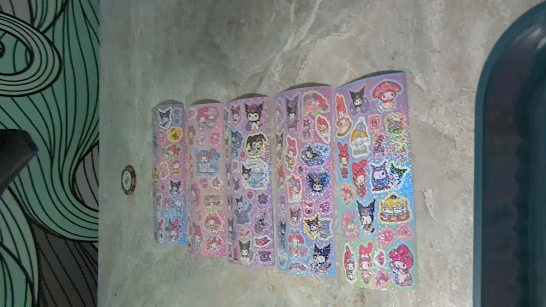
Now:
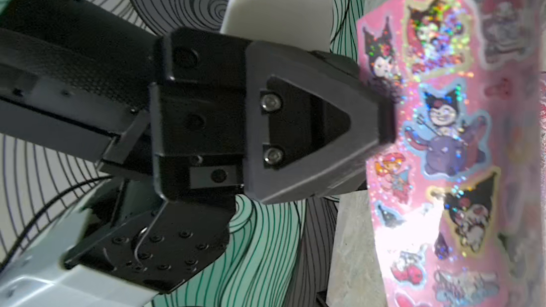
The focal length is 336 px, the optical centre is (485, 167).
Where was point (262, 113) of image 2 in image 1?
out of view
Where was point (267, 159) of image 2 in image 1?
out of view
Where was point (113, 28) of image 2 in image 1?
moved
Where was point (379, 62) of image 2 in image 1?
moved
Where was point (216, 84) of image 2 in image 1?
out of view
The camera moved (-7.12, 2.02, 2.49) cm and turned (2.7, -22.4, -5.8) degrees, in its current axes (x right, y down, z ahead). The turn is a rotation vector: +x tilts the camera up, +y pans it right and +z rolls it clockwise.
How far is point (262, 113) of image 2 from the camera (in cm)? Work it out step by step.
Match in image 1: out of view, so can't triangulate
Depth ≈ 14.9 cm
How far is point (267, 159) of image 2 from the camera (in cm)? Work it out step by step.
Match in image 1: out of view, so can't triangulate
Depth ≈ 14.7 cm
